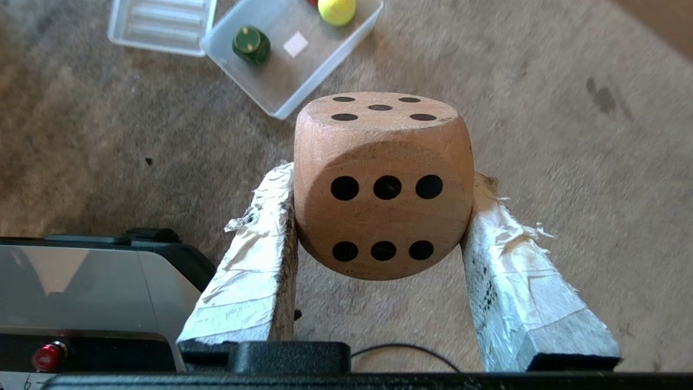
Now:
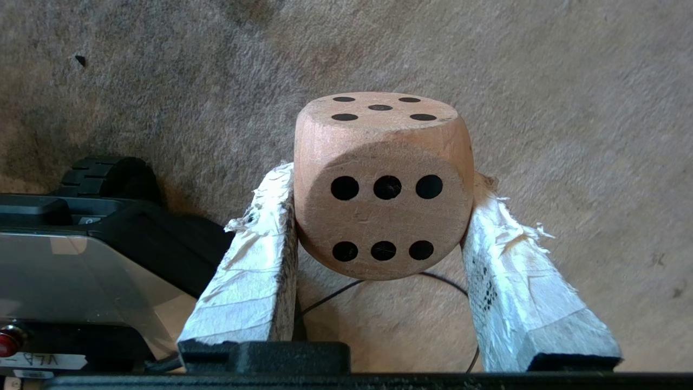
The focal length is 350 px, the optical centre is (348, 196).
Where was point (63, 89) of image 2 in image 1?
[128, 181]
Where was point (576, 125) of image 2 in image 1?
[522, 208]
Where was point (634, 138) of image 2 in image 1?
[569, 218]
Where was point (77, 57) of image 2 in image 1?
[146, 159]
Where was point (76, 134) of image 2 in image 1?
[127, 216]
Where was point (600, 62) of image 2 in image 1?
[528, 163]
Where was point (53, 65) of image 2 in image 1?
[126, 164]
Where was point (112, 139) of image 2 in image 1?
[155, 220]
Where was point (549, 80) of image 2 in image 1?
[494, 175]
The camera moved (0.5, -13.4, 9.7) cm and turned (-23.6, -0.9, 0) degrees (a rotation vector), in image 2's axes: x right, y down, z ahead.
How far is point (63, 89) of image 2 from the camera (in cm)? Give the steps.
In image 1: (128, 181)
Lens distortion: small
Corrected for the turn = (128, 181) rotated by (23.6, 0.9, 0) degrees = (112, 26)
Shift in y = 26 − 89 = -63 px
Pixels from centre = 26 − 196 = -170 px
Depth = (focal length × move down − pixels from centre × move ahead) ÷ shift = (350 × (-13.4) − (-170) × 9.7) ÷ (-63) = (-4690 − (-1649)) ÷ (-63) = -3041 ÷ (-63) = 48.3 cm
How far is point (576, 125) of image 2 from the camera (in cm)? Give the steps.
In image 1: (522, 208)
Lens distortion: small
Corrected for the turn = (522, 208) rotated by (23.6, 0.9, 0) degrees = (542, 57)
Shift in y = 57 − 125 = -68 px
Pixels from centre = 57 − 196 = -139 px
Depth = (focal length × move down − pixels from centre × move ahead) ÷ shift = (350 × (-13.4) − (-139) × 9.7) ÷ (-68) = (-4690 − (-1348.3)) ÷ (-68) = -3341.7 ÷ (-68) = 49.1 cm
